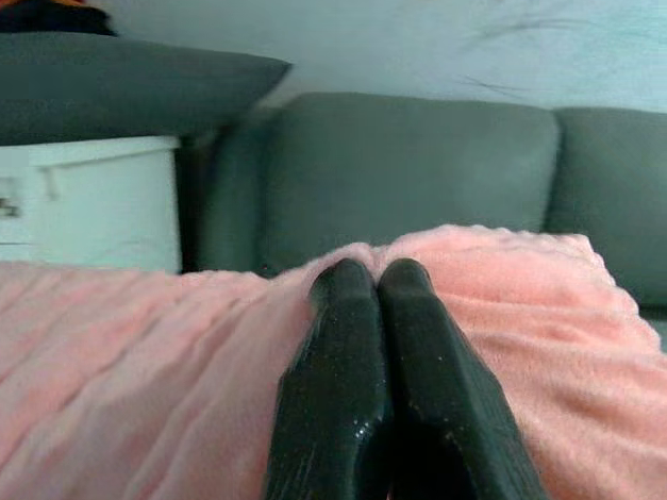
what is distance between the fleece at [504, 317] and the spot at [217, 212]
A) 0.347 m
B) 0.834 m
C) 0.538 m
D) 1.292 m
B)
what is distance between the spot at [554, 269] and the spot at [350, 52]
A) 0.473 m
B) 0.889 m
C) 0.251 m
B)
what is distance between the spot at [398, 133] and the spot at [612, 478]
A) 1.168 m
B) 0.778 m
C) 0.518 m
B)
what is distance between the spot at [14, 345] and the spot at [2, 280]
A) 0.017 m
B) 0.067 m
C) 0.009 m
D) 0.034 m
B)
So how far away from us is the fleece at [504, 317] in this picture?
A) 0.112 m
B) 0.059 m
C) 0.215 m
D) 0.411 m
A)
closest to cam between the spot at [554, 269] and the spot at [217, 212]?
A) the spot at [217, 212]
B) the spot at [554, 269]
B)
